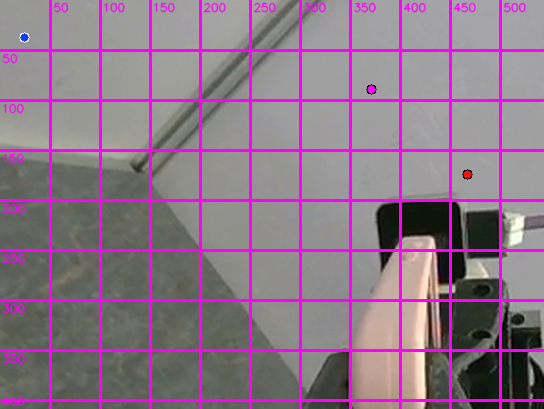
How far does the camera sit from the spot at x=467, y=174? Approximately 82.2 centimetres
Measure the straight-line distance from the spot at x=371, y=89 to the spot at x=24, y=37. Approximately 38.2 centimetres
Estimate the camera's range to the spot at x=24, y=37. Approximately 71.7 centimetres
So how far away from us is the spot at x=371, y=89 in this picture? Approximately 88.0 centimetres
